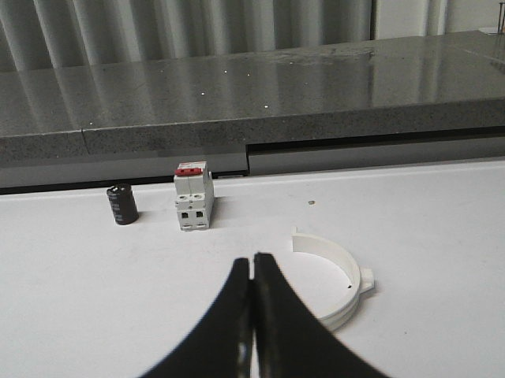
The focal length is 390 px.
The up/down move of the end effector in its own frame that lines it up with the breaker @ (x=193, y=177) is 8.9 cm down.
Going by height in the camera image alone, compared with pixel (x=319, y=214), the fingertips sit lower.
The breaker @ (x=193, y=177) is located 35.4 cm from the end effector's fingertips.
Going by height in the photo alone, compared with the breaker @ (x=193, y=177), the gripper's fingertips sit lower.
